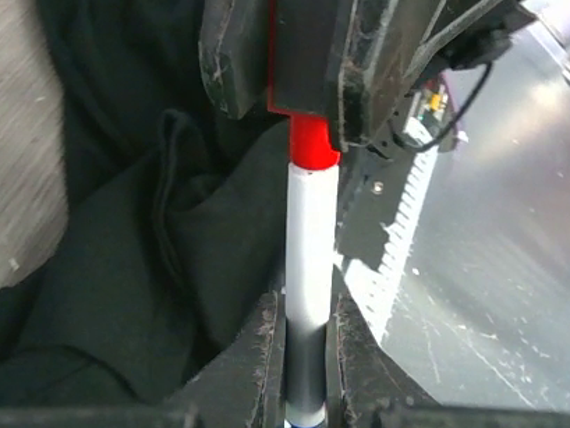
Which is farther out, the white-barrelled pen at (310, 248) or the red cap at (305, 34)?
the white-barrelled pen

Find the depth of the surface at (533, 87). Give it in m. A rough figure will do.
0.72 m

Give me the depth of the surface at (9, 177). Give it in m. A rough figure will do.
0.34 m

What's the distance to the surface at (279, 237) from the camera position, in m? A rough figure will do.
0.33 m

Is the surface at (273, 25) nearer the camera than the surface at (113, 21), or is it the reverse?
the surface at (273, 25)

